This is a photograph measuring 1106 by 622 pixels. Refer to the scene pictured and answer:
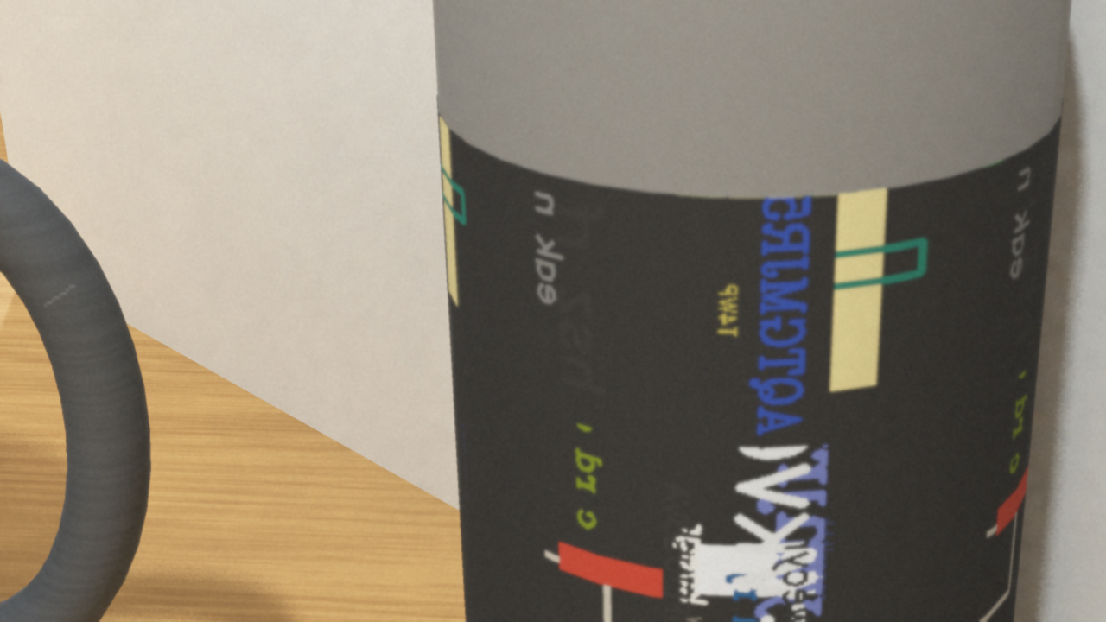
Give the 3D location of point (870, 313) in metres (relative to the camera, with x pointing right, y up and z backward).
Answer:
(0.029, 0.000, -0.161)

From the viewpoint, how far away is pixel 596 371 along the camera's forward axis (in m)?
0.167

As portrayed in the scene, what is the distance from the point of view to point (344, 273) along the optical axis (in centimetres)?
31.2

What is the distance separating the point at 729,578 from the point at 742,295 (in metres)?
0.030

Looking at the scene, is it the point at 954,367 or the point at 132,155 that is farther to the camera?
the point at 132,155

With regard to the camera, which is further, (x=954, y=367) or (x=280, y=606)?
(x=280, y=606)

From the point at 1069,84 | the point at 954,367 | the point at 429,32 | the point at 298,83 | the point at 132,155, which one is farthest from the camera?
the point at 132,155

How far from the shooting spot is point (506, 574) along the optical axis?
187mm

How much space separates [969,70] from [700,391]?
0.122ft

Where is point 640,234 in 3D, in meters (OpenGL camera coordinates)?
(0.008, 0.007, -0.159)

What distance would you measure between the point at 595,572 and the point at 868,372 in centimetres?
3.4

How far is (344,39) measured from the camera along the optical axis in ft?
0.954

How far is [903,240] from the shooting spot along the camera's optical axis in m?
0.159

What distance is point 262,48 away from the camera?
310 millimetres

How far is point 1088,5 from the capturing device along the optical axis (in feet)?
0.617

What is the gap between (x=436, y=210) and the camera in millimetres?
286

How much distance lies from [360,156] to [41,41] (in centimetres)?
11.0

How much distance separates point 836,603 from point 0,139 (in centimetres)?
38.1

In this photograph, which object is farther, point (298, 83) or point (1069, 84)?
point (298, 83)

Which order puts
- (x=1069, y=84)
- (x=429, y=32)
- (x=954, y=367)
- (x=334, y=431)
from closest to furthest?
(x=954, y=367)
(x=1069, y=84)
(x=429, y=32)
(x=334, y=431)

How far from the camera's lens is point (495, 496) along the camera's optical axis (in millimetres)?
184

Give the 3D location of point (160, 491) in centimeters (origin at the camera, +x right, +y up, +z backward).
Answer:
(-7.0, -3.2, -31.6)

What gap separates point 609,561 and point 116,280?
230mm
